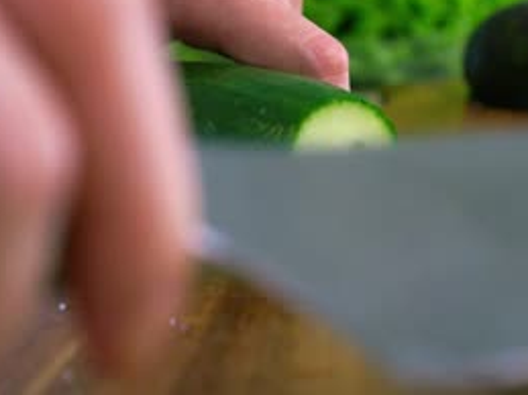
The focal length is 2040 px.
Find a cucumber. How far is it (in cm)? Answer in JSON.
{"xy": [280, 110], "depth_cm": 72.1}
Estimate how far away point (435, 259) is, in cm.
45.2
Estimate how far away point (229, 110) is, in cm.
72.8
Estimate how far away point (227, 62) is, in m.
0.768
